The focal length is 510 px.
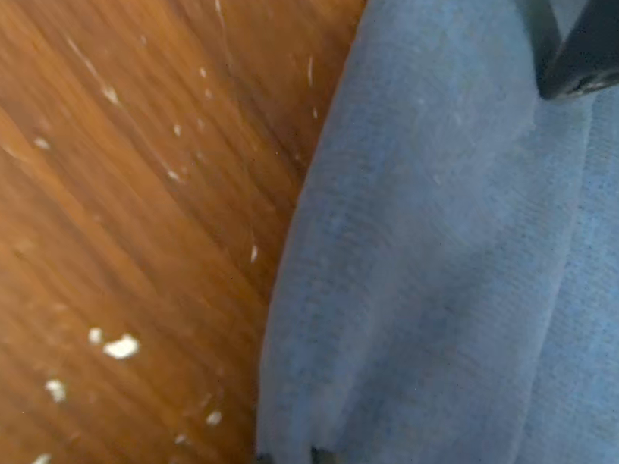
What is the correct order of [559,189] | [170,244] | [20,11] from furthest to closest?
1. [559,189]
2. [170,244]
3. [20,11]

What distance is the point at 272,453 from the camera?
3.68 inches

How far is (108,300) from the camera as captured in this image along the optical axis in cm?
10.8

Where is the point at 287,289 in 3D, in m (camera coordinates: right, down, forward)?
(-0.005, 0.011, 0.113)

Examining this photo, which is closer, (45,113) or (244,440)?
(45,113)

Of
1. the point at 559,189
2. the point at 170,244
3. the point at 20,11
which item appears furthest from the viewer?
the point at 559,189

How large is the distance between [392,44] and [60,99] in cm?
8.0

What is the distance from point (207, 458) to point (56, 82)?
0.287ft

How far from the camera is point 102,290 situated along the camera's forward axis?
0.11 metres

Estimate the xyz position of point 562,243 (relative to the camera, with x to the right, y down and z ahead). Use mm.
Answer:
(70, 2, 154)

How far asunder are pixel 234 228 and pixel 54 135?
0.05 m

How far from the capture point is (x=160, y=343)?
0.12 m

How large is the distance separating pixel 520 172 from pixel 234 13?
0.09m

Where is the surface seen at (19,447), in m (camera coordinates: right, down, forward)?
(-0.058, 0.040, 0.100)

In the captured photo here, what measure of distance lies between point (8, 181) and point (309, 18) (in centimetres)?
8.3

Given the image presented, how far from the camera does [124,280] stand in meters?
0.11

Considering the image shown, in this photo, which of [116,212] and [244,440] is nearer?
[116,212]

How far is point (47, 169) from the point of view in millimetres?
100

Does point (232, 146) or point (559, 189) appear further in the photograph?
point (559, 189)

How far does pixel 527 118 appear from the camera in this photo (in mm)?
150

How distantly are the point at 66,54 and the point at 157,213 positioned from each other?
0.122 feet

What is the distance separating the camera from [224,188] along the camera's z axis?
12.3cm

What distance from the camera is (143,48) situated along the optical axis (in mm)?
109
